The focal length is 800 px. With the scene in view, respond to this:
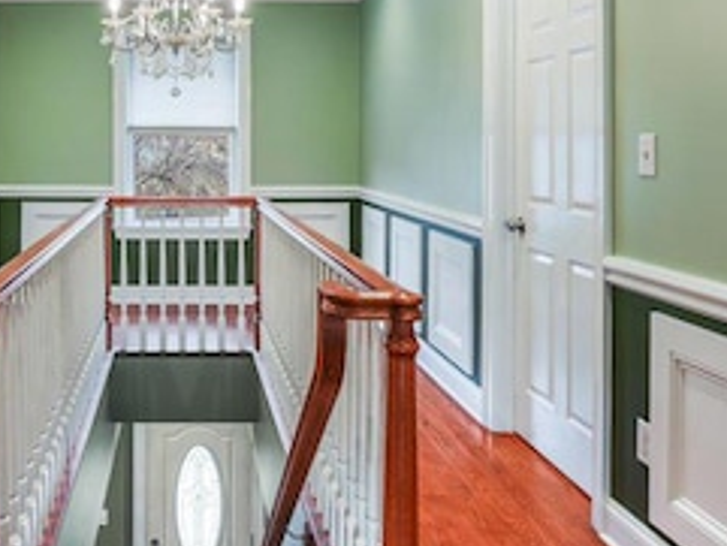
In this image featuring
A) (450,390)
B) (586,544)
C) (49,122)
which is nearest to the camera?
(586,544)

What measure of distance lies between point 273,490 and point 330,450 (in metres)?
1.61

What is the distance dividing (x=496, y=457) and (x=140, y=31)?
2318 millimetres

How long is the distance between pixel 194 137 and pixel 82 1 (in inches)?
51.8

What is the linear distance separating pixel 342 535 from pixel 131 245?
12.2ft

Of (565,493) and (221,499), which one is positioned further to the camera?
(221,499)

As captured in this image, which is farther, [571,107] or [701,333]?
[571,107]

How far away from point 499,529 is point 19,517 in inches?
63.1

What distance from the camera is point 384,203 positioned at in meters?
5.47

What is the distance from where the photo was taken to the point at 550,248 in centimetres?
354

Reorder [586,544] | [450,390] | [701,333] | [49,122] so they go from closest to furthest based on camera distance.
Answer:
[701,333]
[586,544]
[450,390]
[49,122]

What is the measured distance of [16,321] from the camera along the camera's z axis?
6.87 ft

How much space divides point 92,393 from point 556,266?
208cm

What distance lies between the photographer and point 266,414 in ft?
13.6

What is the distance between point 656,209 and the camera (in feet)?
8.57

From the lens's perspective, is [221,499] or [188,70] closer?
[188,70]

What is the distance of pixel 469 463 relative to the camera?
355cm

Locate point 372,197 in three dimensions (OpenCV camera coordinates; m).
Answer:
(0.02, -0.54, 5.76)

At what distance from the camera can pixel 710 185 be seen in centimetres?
237

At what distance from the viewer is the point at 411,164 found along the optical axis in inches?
193

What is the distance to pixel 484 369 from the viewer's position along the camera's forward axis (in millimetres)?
4009

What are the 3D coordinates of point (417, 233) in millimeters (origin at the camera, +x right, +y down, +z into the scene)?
(264, -248, 4845)

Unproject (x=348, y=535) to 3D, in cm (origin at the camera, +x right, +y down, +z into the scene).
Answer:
(-7, 69, 234)
